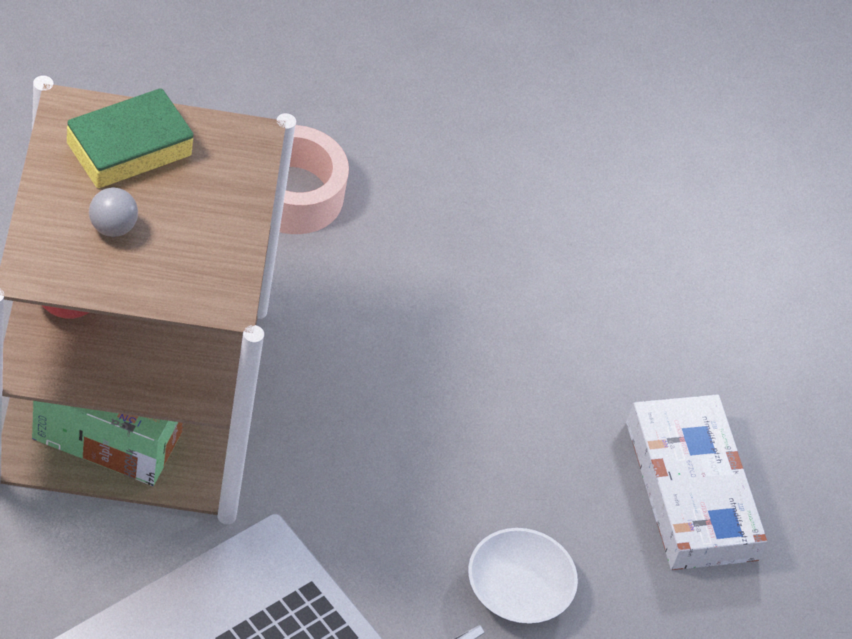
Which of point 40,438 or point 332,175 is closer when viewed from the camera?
point 40,438

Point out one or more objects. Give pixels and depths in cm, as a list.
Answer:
- ball (113,211): 220.9 cm
- bowl (522,575): 243.1 cm

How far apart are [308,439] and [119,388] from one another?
0.810 ft

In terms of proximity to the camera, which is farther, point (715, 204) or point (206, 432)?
point (715, 204)

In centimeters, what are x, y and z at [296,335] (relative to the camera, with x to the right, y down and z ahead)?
(-13.1, 1.6, 257.1)

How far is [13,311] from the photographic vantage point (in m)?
2.355

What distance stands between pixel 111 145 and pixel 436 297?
1.583ft

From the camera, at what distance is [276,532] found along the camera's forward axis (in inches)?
94.94

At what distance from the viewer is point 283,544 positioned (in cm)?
240.5

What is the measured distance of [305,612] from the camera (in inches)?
93.00

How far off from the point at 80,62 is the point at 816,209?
814mm

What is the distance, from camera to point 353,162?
272.1 centimetres

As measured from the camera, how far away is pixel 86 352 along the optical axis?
233.8 centimetres

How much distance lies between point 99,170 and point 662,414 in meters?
0.635

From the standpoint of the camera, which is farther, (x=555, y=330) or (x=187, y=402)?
(x=555, y=330)

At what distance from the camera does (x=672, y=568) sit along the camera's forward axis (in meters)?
2.459

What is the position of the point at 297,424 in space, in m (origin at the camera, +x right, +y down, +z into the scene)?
(-0.127, 0.104, 2.504)

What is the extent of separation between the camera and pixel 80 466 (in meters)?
2.433
